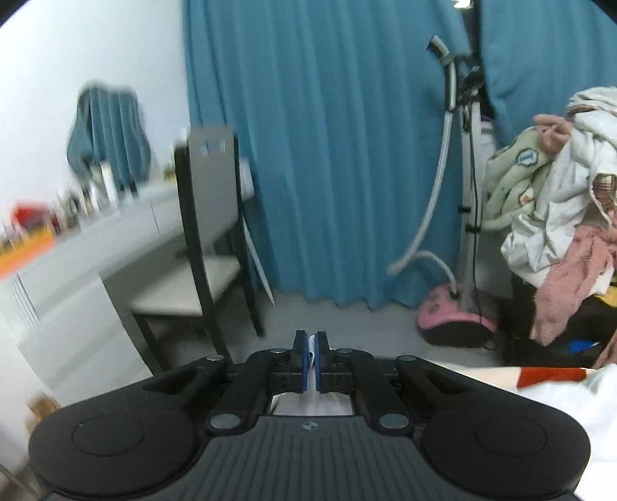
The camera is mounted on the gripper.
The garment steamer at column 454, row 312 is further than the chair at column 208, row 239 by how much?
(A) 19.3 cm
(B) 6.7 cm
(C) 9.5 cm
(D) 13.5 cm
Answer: (A)
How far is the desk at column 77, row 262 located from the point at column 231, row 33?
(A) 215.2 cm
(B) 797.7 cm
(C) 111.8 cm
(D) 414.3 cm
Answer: (C)
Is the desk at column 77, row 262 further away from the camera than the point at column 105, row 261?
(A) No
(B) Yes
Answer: (A)
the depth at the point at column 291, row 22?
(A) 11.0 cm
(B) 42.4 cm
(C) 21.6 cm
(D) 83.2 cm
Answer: (D)
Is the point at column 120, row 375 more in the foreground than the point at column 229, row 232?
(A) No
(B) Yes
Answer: (B)
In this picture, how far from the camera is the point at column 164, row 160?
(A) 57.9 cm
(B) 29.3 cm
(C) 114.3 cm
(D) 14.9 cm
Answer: (C)
